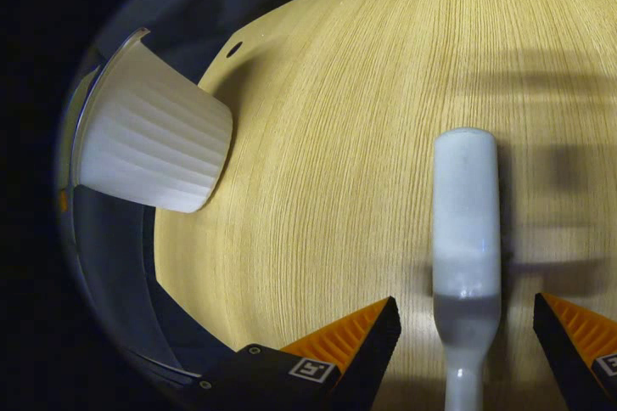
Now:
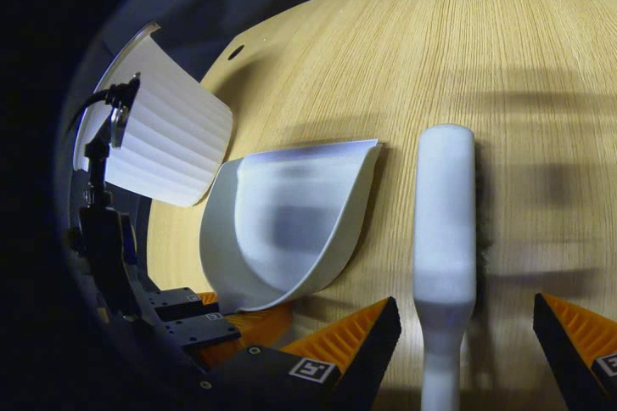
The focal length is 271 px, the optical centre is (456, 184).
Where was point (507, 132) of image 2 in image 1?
[529, 130]
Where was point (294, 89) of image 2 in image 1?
[295, 86]
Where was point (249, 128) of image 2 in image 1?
[250, 129]
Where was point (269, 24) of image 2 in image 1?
[267, 18]
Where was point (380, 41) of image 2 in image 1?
[385, 32]
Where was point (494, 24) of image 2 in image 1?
[507, 12]
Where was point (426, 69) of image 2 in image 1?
[437, 61]
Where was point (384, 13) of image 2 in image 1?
[388, 2]
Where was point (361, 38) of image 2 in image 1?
[365, 29]
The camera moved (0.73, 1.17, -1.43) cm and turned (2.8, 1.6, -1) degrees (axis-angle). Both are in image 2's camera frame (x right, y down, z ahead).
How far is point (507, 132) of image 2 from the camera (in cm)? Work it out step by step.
Same point in image 1: (529, 130)
Lens distortion: too large to triangulate
Depth ~ 18.9 cm
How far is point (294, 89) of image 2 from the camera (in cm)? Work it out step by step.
Same point in image 1: (295, 86)
Lens distortion: too large to triangulate
Depth ~ 24.8 cm
